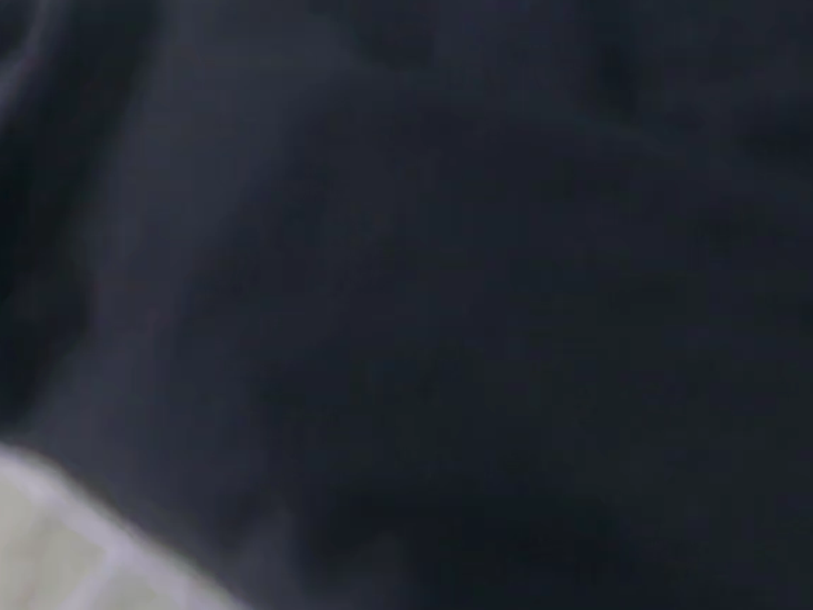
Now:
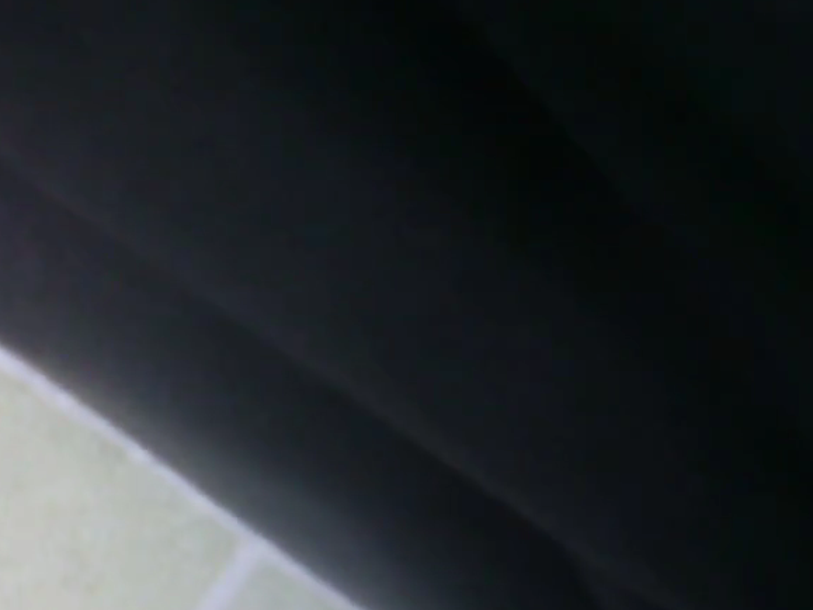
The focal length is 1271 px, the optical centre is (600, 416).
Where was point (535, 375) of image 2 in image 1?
out of view
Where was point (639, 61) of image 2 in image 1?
[550, 600]
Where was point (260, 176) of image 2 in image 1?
out of view
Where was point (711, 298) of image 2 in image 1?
out of view
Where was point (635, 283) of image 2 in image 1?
out of view
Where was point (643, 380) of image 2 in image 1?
out of view
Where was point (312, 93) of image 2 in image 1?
out of view
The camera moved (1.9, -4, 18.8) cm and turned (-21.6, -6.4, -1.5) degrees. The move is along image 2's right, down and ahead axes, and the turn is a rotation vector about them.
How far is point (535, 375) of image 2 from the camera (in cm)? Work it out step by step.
Match in image 1: out of view, so can't triangulate
Estimated depth ≈ 11.3 cm
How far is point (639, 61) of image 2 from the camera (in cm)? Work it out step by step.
Match in image 1: (550, 600)
Lens distortion: small
Without the rotation = (550, 600) rotated by (21.6, 6.4, 1.5) degrees = (696, 114)
Parallax in x = 696 − 639 = 57 px
Pixels from centre = 696 − 600 = 96 px
Depth = (focal length × move right − pixels from centre × move ahead) / parallax = (1271 × 1.9 − 96 × 18.8) / 57 = (2414.9 − 1804.8) / 57 = 610.1 / 57 = 10.7 cm
